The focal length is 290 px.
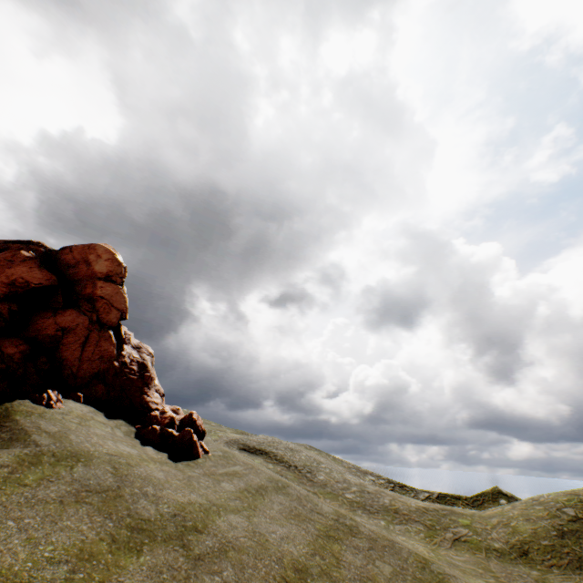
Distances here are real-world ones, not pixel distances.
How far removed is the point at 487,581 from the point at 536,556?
686 cm

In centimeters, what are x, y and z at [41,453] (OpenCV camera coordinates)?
(-690, 446, 805)

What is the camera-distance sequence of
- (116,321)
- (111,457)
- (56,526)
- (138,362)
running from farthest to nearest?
(138,362) > (116,321) > (111,457) > (56,526)

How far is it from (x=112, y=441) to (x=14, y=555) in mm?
6010

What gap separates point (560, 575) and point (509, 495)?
31082 mm

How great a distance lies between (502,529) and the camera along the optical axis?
23.0 meters

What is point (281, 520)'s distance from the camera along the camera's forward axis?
33.6 ft

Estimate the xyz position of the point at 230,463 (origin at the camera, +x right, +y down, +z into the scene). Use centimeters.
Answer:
(-284, 805, 1366)

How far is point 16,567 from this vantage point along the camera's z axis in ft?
16.5

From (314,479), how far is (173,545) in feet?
86.9

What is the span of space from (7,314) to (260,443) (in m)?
32.1

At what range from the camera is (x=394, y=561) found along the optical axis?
996 cm

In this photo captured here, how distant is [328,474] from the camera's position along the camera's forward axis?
105 feet

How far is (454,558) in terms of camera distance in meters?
18.7

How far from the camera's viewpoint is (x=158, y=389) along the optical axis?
17562 millimetres

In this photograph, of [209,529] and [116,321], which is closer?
[209,529]

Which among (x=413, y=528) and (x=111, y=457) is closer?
(x=111, y=457)

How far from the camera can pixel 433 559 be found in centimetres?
1755

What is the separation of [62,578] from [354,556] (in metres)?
8.41

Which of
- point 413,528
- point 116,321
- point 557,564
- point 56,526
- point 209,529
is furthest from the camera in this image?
point 413,528

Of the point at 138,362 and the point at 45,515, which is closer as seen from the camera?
the point at 45,515

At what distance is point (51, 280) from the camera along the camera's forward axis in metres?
13.8

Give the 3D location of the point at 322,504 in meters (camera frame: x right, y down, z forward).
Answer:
(1.35, 9.11, 12.48)
